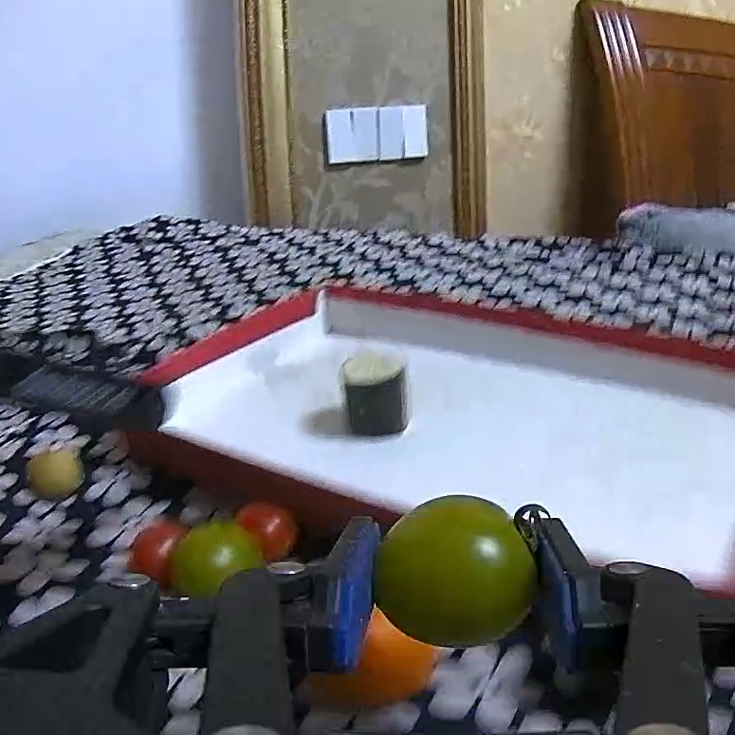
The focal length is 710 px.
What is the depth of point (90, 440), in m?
0.359
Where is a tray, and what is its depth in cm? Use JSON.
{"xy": [664, 450], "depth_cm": 33.3}
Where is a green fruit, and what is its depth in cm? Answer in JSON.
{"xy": [453, 578], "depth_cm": 12.0}
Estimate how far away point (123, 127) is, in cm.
102.5
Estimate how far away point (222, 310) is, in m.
0.552
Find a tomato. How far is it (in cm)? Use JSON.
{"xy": [269, 523], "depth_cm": 26.4}
